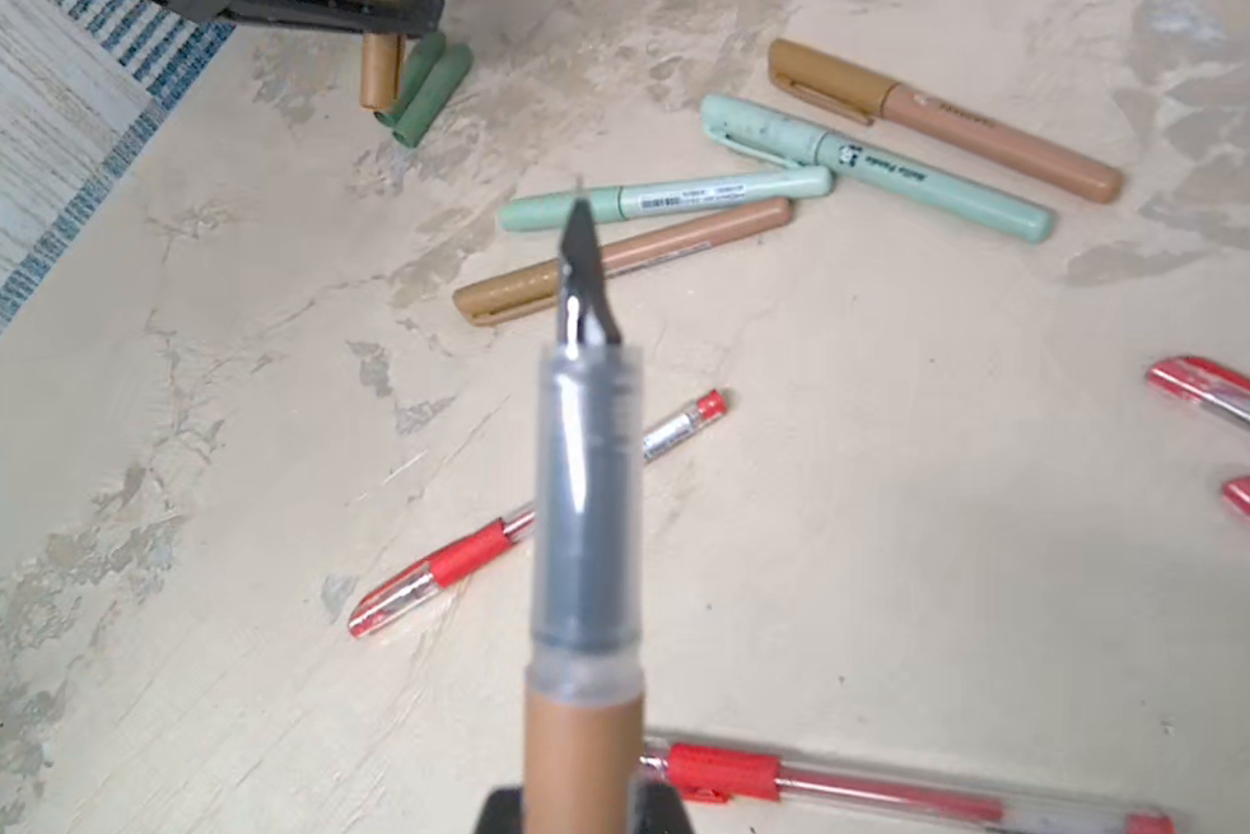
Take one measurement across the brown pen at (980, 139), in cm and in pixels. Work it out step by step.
Actual span ~ 13.3 cm
Edge pixels: (768, 59), (1120, 192)
Span in pixels = sqrt((1120 - 768)**2 + (192 - 59)**2) = 376 px
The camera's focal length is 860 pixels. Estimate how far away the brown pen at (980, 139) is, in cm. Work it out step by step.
Depth = focal length * actual span / span in pixels = 860 * 13.3 / 376 = 30.4 cm
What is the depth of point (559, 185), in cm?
37.5
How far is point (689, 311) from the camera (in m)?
0.311
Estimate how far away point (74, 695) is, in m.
0.359
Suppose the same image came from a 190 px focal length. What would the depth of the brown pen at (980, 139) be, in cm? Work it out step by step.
Depth = focal length * actual span / span in pixels = 190 * 13.3 / 376 = 6.7 cm
